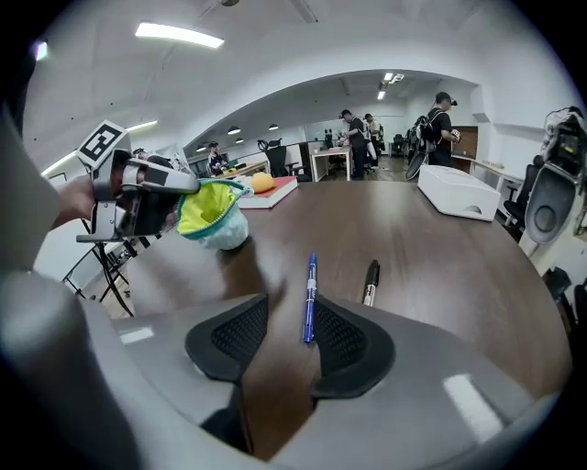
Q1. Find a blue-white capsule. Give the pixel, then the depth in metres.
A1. The camera can't see the blue-white capsule from here.

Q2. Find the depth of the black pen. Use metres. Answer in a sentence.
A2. Measured from the camera, the black pen is 0.17 m away.

